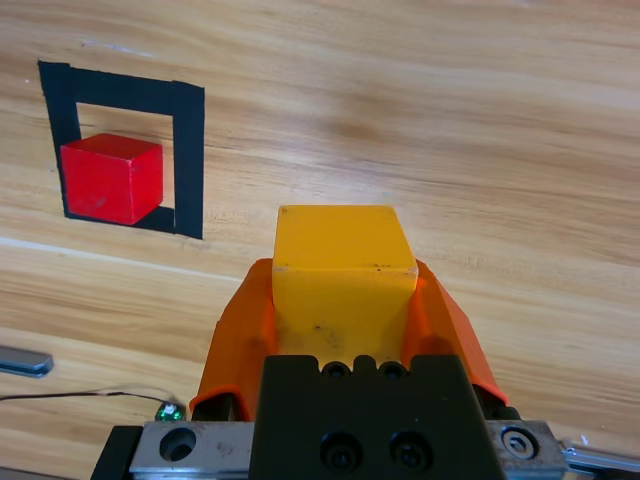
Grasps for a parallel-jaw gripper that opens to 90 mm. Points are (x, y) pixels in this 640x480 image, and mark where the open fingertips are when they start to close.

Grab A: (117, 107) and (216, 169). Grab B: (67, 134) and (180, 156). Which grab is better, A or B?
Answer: B

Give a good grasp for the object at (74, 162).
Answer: [[77, 119], [177, 173]]

